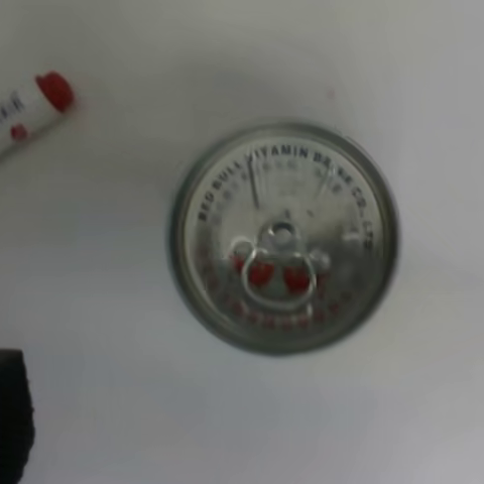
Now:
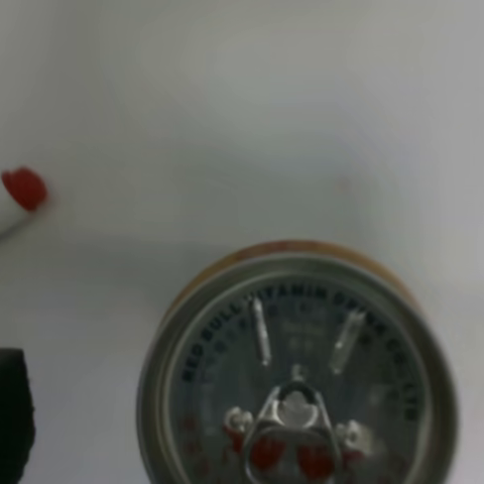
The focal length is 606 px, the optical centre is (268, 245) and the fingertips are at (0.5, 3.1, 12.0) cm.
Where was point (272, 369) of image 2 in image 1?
[265, 211]
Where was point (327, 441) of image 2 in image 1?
[305, 263]
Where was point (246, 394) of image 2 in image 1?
[246, 230]
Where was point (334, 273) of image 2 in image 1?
[313, 136]
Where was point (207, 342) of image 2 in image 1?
[216, 190]
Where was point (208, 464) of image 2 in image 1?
[218, 281]
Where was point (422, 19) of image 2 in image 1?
out of view
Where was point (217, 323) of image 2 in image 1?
[224, 175]
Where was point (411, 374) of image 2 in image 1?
[370, 214]
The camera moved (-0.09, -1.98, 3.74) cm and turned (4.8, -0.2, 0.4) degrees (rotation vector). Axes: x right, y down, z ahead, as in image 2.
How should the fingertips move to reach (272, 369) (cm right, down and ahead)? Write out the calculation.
Same point in image 1: (265, 211)
Lens distortion: small
Without the rotation = (265, 211) rotated by (-4.8, 0.2, -0.4) degrees = (267, 262)
Shift in y = 262 - 369 = -107 px
Pixels from centre = 262 - 245 = 17 px
Depth = (focal length * move down - pixels from centre * move ahead) / shift = (606 * (-1.98) - 17 * 3.74) / (-107) = (-1199.88 - 63.58) / (-107) = -1263.46 / (-107) = 11.8 cm
Right of the camera = (x - centre x) * depth / focal length = (272 - 268) * 11.8 / 606 = 0.1 cm
Down from the camera = (y - centre y) * depth / focal length = (369 - 245) * 11.8 / 606 = 2.4 cm
Offset = (right, down, depth) - fingertips = (0.1, 2.4, 11.8) - (0.5, 3.1, 12.0) = (-0.4, -0.7, -0.2) cm
Between the fingers? yes
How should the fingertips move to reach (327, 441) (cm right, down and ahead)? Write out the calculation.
Same point in image 1: (305, 263)
Lens distortion: small
Without the rotation = (305, 263) rotated by (-4.8, 0.2, -0.4) degrees = (308, 314)
Shift in y = 314 - 441 = -127 px
Pixels from centre = 314 - 245 = 69 px
Depth = (focal length * move down - pixels from centre * move ahead) / shift = (606 * (-1.98) - 69 * 3.74) / (-127) = (-1199.88 - 258.06) / (-127) = -1457.94 / (-127) = 11.5 cm
Right of the camera = (x - centre x) * depth / focal length = (327 - 268) * 11.5 / 606 = 1.1 cm
Down from the camera = (y - centre y) * depth / focal length = (441 - 245) * 11.5 / 606 = 3.7 cm
Offset = (right, down, depth) - fingertips = (1.1, 3.7, 11.5) - (0.5, 3.1, 12.0) = (0.6, 0.6, -0.5) cm
Between the fingers? yes
